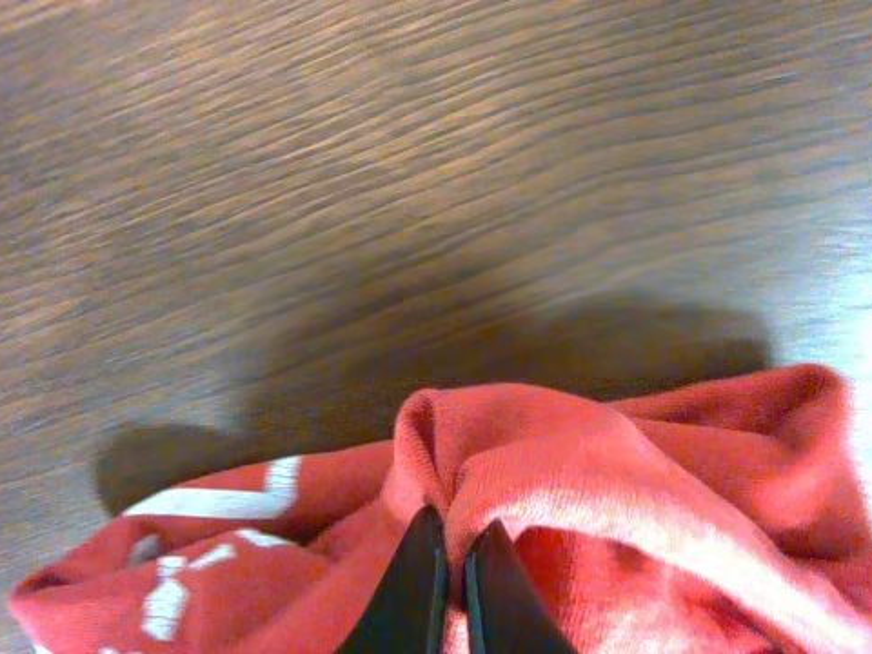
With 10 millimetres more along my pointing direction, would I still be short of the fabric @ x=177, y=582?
Yes.
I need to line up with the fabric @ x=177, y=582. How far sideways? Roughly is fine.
0.07 metres left.
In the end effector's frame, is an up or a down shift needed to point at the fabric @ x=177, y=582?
Down.
